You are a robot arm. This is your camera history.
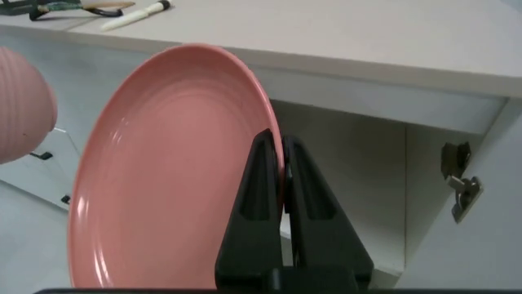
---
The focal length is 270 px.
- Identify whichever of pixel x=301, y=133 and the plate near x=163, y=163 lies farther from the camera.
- Pixel x=301, y=133.
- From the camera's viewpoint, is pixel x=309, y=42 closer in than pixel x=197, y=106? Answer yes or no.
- No.
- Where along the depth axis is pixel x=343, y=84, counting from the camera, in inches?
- 11.1 in.
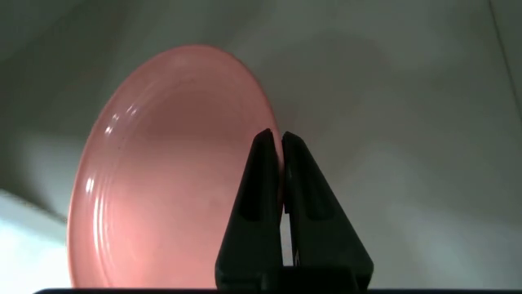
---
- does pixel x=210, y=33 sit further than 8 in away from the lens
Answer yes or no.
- Yes.
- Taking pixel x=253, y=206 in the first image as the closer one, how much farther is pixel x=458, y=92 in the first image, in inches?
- 6.1 in.
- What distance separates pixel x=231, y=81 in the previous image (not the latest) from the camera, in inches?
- 5.7 in.
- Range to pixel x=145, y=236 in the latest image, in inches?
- 6.6 in.
